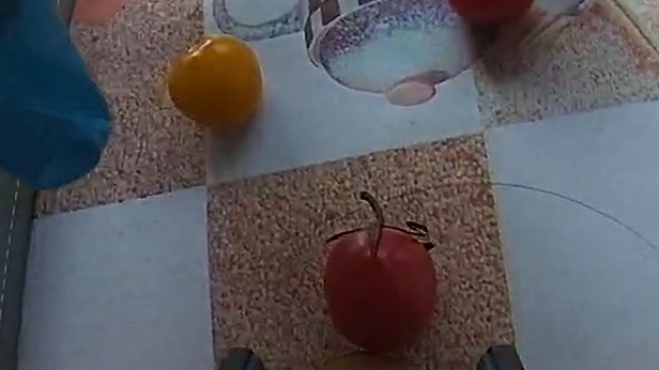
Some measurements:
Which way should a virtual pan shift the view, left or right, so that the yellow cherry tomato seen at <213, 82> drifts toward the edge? right
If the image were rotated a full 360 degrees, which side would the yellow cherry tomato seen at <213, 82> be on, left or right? left
